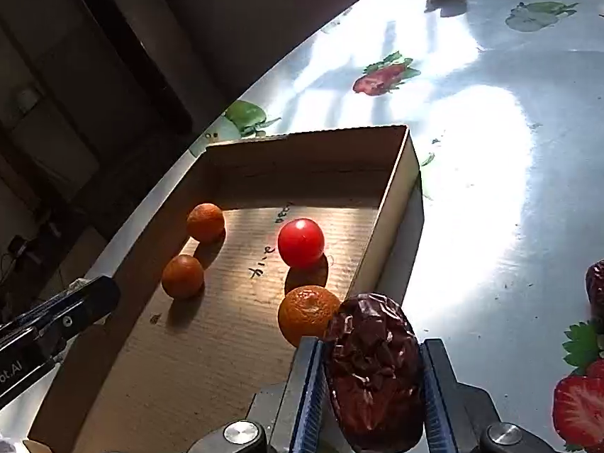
> Edge to edge, how wide is the tomato at <300, 237>, in cm?
The tomato at <300, 237> has a width of 2.9cm.
> Tell me the distance between the orange at <308, 308> and the tomato at <300, 237>. Measure in cm.
A straight line from the orange at <308, 308> to the tomato at <300, 237> would be 5.8cm long.
> Estimate the camera's range to the tomato at <300, 237>. Measure in cm.
The estimated depth of the tomato at <300, 237> from the camera is 26.5cm.
